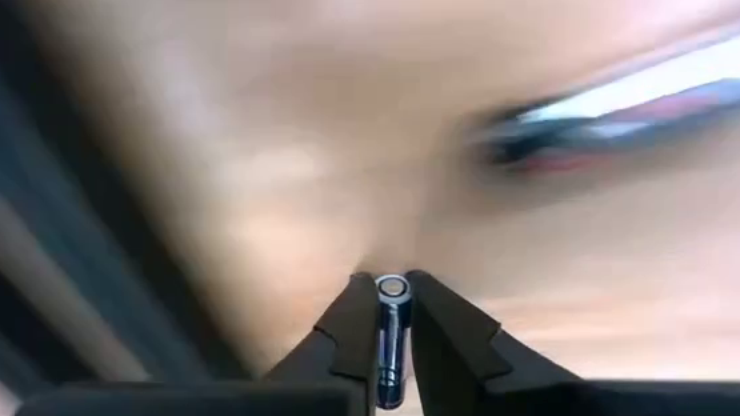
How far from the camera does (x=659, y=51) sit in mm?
80

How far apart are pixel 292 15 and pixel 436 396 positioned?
77 millimetres

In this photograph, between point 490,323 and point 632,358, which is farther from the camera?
point 632,358

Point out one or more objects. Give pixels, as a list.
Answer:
- thin silvery battery (388, 350)

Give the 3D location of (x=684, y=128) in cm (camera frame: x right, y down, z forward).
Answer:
(6.3, -1.6, 8.7)

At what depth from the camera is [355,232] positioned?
10.5 cm

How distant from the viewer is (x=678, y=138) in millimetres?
88

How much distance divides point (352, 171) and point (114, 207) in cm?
5.8

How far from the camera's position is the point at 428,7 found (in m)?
0.079

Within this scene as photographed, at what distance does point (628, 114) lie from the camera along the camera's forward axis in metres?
0.087

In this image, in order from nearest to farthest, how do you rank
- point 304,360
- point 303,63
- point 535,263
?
point 304,360 < point 303,63 < point 535,263

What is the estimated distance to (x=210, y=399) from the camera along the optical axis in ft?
0.109

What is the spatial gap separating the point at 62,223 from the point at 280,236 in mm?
52

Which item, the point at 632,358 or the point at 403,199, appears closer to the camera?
the point at 403,199

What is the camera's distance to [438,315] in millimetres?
81

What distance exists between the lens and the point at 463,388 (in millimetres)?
69

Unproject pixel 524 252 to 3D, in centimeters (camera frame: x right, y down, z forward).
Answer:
(3.7, 1.1, 10.5)

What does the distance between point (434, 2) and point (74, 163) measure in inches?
3.36
